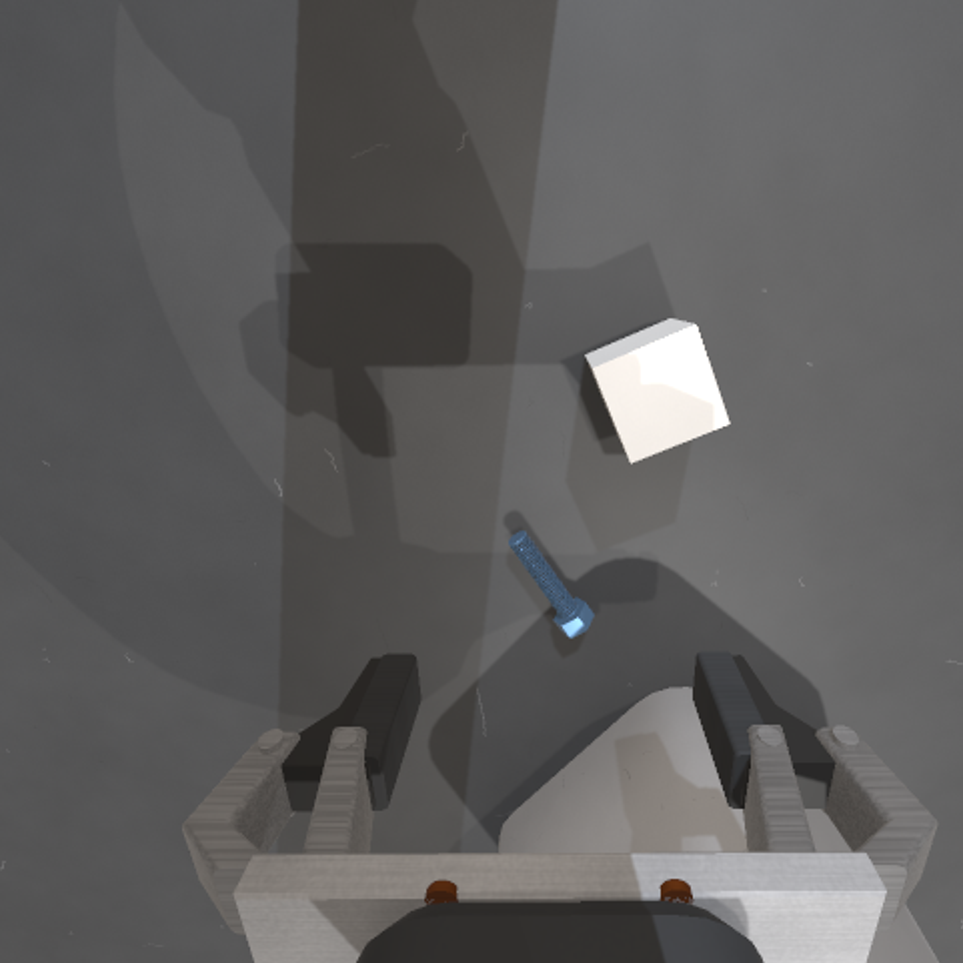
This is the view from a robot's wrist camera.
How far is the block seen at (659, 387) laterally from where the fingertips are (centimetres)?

right 2.9 cm

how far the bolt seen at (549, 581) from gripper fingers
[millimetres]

around 55 mm

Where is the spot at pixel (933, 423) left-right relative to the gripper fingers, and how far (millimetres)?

right 132 mm

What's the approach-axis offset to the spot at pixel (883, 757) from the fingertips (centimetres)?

around 6.1 cm

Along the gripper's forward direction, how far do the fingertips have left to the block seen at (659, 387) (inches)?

around 1.4 in

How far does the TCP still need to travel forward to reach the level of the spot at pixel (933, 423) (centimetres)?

around 6.5 cm

